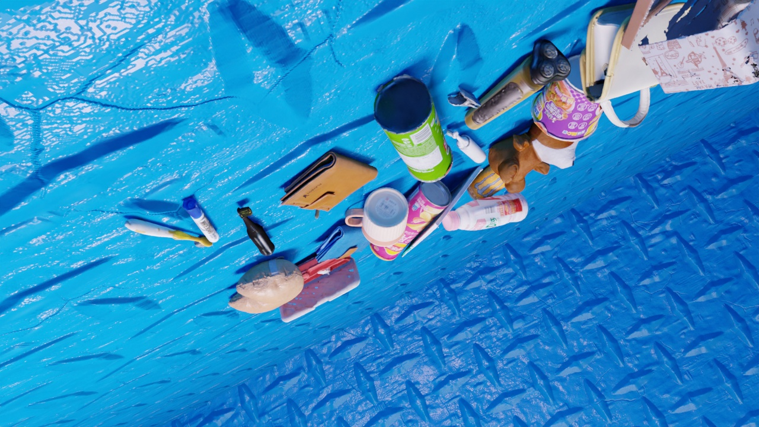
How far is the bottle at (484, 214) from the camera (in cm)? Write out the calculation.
Edges: (442, 222), (527, 204)
True size across the line of sight: about 19.0 cm
Apparent size = sqrt((527 - 442)^2 + (222 - 204)^2) = 87 px
Focal length: about 540 px
Distance = focal length * true size / apparent size = 540 * 19.0 / 87 = 117.9 cm
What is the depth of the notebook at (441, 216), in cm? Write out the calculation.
Edges: (482, 168), (404, 256)
True size across the line of sight: about 24.8 cm
Apparent size = sqrt((482 - 404)^2 + (256 - 168)^2) = 118 px
Distance = focal length * true size / apparent size = 540 * 24.8 / 118 = 113.5 cm
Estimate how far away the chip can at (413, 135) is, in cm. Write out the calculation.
Edges: (385, 83), (446, 175)
True size across the line of sight: about 14.5 cm
Apparent size = sqrt((446 - 385)^2 + (175 - 83)^2) = 110 px
Distance = focal length * true size / apparent size = 540 * 14.5 / 110 = 71.2 cm
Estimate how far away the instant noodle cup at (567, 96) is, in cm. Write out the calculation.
Edges: (580, 56), (531, 113)
True size across the line of sight: about 11.6 cm
Apparent size = sqrt((580 - 531)^2 + (113 - 56)^2) = 75 px
Distance = focal length * true size / apparent size = 540 * 11.6 / 75 = 83.5 cm
